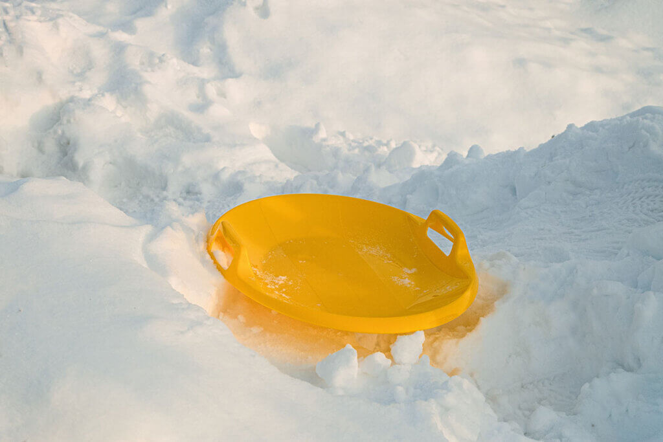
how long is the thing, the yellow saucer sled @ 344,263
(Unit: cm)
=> About 62.8 centimeters
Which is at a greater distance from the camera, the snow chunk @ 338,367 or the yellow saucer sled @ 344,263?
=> The yellow saucer sled
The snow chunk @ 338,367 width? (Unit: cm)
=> About 7.5 centimeters
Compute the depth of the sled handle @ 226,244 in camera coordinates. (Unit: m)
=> About 1.848 meters
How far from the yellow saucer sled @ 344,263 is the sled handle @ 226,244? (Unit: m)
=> About 0.290 meters
